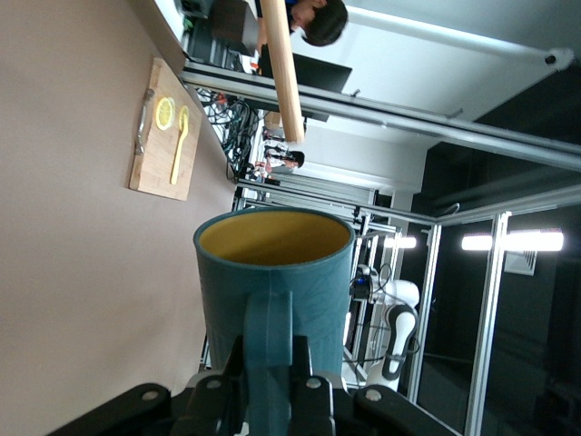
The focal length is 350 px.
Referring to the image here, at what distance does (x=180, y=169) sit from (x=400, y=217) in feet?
4.71

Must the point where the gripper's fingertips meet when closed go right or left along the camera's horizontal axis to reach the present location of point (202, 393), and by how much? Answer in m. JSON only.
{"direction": "left", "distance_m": 0.018}

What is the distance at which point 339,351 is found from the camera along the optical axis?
17.3cm

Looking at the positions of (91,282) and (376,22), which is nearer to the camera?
(91,282)

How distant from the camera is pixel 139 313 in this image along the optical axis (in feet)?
2.58

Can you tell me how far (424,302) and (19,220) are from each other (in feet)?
5.65

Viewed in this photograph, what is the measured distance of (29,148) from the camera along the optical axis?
14.42 inches

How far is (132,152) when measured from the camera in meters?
0.61

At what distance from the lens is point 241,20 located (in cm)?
74.1

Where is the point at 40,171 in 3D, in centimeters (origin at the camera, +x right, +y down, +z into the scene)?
(-28.2, -5.6, 38.8)

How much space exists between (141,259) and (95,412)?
27.29 inches

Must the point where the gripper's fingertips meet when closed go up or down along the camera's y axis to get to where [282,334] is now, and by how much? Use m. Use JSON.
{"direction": "up", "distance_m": 0.021}

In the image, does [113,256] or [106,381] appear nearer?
[113,256]

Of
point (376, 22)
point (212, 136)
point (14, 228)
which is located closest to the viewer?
point (14, 228)

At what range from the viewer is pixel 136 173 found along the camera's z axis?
61.8cm

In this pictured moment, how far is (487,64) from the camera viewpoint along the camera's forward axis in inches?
134.17

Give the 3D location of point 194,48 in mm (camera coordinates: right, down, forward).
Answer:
(-219, -385, 777)

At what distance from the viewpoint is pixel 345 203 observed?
1.92 m

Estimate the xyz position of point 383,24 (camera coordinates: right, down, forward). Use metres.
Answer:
(0.761, -1.668, 2.945)

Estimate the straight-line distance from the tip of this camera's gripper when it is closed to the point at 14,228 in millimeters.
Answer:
351

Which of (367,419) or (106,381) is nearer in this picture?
(367,419)

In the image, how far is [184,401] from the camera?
0.11 meters

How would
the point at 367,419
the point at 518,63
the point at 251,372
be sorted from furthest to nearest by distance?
the point at 518,63 > the point at 251,372 > the point at 367,419

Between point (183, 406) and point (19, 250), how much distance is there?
375 mm

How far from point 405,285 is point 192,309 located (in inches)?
32.15

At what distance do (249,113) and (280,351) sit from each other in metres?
1.55

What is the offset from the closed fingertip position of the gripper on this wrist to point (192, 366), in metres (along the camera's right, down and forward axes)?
(-0.452, 0.597, 1.431)
